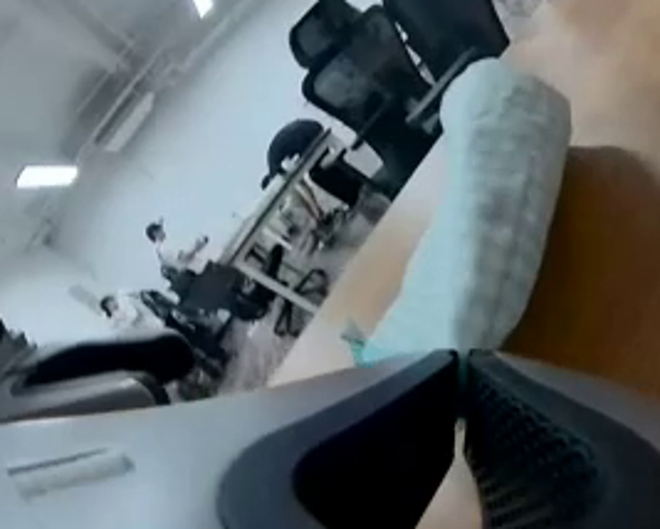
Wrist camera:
The spot at [198, 48] from the spot at [275, 325], distance? (Unit: inches) A rough figure will do. Format: JSON
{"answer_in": 163}
So how far away from us is the spot at [275, 325] in this picture? (Unit: inches) A rough figure will do. Format: JSON
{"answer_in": 145}
The spot at [505, 171] and the spot at [411, 13]: how much farther off is the second one? (Unit: inches) A rough figure will do. Format: JSON
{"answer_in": 37}
distance from camera to the spot at [198, 48]? (Unit: inches) A rough figure will do. Format: JSON
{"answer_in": 200}
What's the z-distance of the spot at [587, 166] from the camera? (Unit: inches) A rough figure will do. Format: JSON
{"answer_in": 7}
